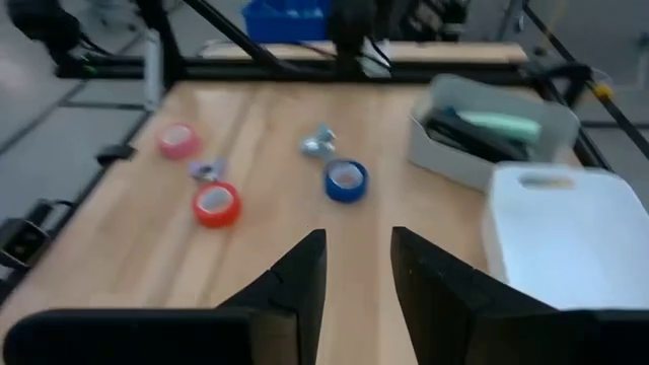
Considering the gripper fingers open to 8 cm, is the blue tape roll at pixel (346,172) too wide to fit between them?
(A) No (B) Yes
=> A
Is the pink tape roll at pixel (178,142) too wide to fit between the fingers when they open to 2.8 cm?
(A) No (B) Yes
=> B
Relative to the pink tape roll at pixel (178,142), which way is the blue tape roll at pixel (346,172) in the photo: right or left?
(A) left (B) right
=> B
